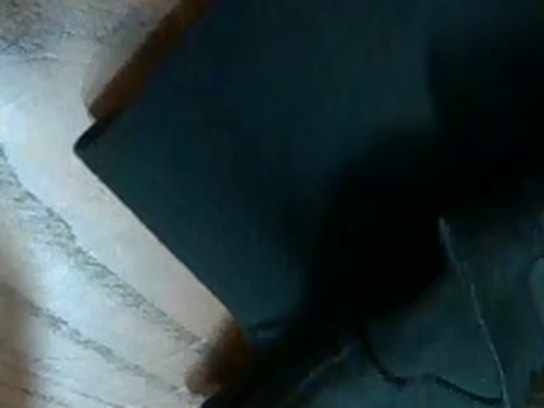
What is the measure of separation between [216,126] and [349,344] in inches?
2.42

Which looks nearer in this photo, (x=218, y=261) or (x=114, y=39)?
(x=114, y=39)

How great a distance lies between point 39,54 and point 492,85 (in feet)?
0.322

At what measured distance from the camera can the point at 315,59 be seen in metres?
0.168

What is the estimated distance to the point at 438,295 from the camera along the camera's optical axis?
0.189 m

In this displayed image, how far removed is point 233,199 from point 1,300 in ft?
0.200

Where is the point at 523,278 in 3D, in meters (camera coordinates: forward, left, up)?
(0.194, -0.056, -0.016)

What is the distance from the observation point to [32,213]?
0.175 meters

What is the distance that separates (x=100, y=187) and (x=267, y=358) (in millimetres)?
62

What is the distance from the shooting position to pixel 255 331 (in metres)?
0.199

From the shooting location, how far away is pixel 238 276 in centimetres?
19.1

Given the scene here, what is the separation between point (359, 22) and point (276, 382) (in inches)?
3.52

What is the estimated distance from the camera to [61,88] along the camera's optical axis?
0.162 m

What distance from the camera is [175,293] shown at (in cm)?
19.4

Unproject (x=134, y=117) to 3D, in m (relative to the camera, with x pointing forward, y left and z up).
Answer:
(0.168, 0.030, 0.019)

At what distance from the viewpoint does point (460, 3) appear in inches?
6.58

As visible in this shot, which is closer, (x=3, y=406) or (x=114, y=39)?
(x=114, y=39)

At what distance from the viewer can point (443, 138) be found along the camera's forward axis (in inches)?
7.20

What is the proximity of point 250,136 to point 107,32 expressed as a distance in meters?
0.039

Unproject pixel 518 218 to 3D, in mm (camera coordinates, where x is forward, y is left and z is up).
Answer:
(185, -53, -3)

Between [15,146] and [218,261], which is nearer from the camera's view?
[15,146]
